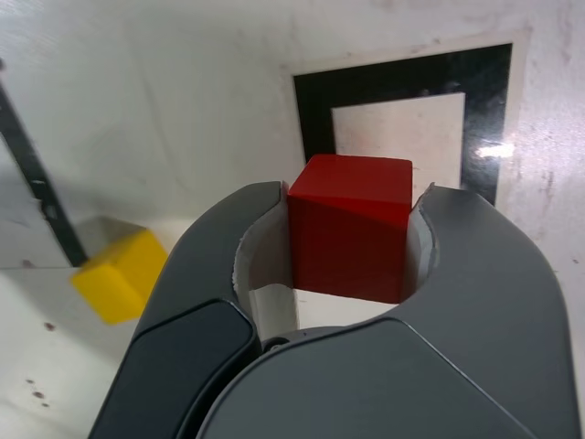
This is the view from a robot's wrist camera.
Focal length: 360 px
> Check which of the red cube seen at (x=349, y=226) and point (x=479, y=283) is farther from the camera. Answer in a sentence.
The red cube seen at (x=349, y=226) is farther.
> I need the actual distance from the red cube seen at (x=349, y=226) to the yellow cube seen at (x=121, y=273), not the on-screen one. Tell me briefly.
Looks like 15.4 centimetres.
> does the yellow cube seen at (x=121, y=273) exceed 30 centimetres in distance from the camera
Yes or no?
no
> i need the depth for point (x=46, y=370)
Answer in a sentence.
Point (x=46, y=370) sits about 34.4 centimetres away.
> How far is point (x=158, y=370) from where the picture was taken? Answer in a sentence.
Point (x=158, y=370) sits about 6.3 centimetres away.
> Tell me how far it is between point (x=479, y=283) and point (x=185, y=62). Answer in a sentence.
I'd say 17.3 centimetres.
